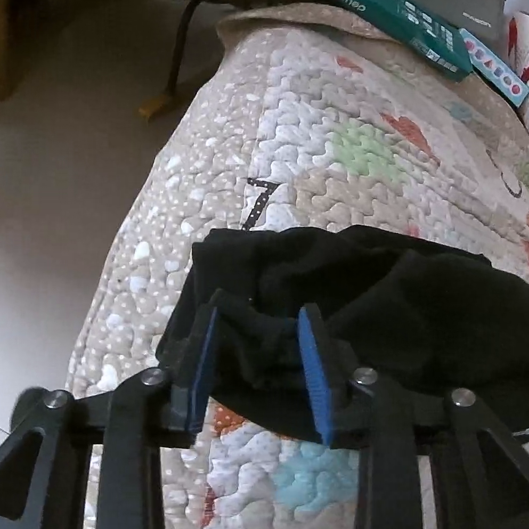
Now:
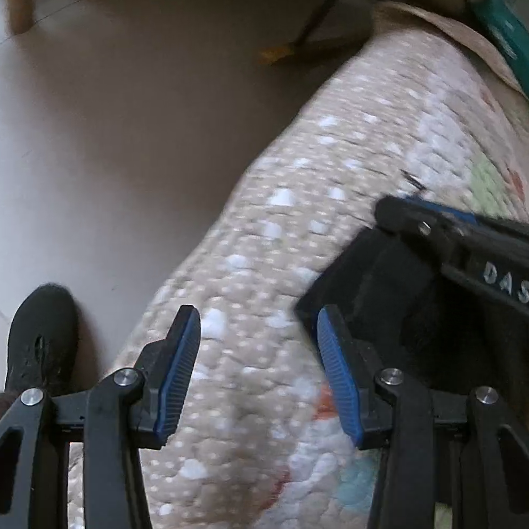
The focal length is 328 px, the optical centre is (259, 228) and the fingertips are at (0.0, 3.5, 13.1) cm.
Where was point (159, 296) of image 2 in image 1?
[70, 368]
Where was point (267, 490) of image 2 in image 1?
[199, 508]
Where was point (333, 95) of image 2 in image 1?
[179, 134]
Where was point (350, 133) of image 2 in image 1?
[191, 165]
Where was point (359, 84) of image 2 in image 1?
[201, 112]
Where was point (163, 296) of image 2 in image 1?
[72, 367]
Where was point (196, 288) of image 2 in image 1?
[91, 352]
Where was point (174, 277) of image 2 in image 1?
[76, 348]
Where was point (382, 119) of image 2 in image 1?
[221, 137]
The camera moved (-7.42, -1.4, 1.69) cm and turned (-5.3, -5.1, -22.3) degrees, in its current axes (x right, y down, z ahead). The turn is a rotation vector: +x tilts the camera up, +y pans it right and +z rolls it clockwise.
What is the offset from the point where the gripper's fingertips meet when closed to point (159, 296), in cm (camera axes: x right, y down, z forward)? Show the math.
Same point in image 1: (70, 368)
Lens distortion: too large to triangulate
Estimated depth ≈ 17.4 cm
Right of the camera ≈ -5.6 cm
Down from the camera ≈ 3.8 cm
Offset = (right, down, depth) - fingertips = (-5.6, 3.8, 17.4) - (0.0, 3.5, 13.1) = (-5.6, 0.3, 4.3) cm
Between the fingers? no
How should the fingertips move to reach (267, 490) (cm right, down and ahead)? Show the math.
Same point in image 1: (199, 508)
Lens distortion: too large to triangulate
Estimated depth ≈ 12.2 cm
Right of the camera ≈ 0.4 cm
Down from the camera ≈ 12.8 cm
Offset = (right, down, depth) - fingertips = (0.4, 12.8, 12.2) - (0.0, 3.5, 13.1) = (0.4, 9.3, -0.9) cm
Between the fingers? no
